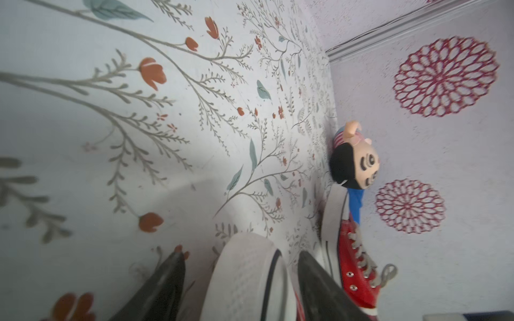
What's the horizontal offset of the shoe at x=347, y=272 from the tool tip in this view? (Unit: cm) Close to 4.3 cm right.
